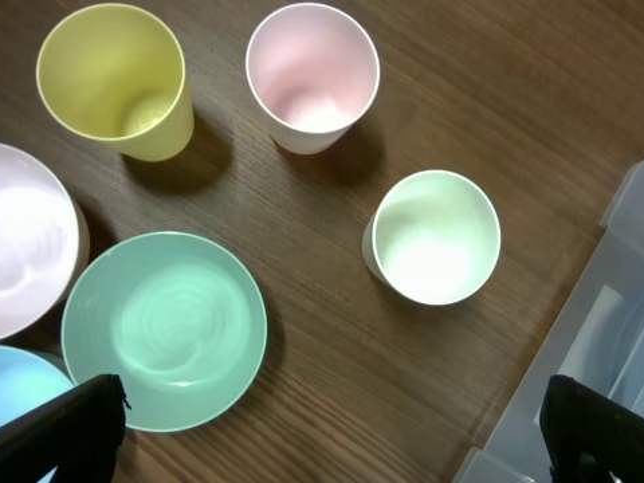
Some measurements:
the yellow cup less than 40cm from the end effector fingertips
Yes
